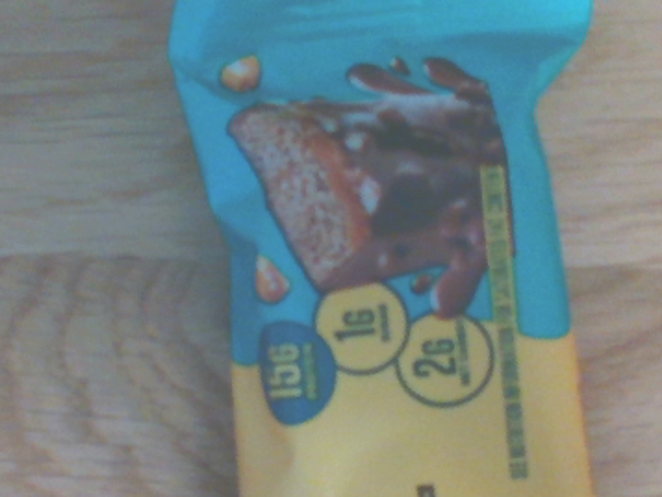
the protein bar seen at <399, 397> depth: 6 inches.
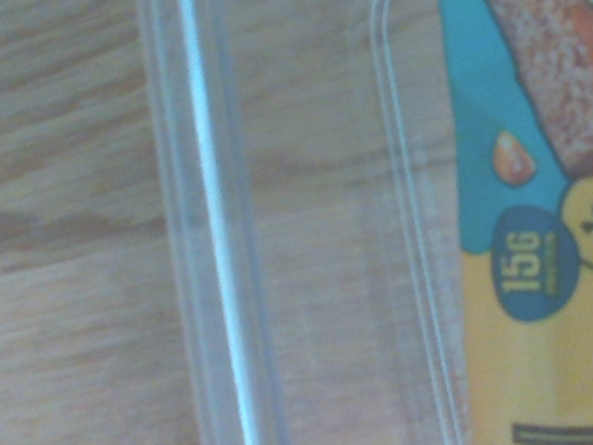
point <15, 237> depth: 10 inches.
